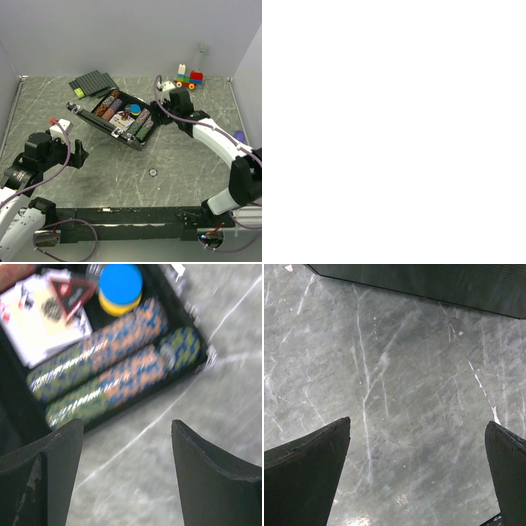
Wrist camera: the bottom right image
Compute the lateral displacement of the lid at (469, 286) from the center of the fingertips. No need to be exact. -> Right 0.05 metres.
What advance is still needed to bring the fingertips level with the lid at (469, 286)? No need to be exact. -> 0.16 metres.
